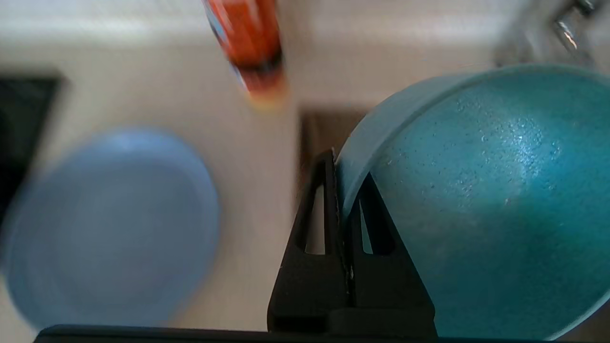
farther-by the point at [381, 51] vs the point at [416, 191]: 21.3 cm
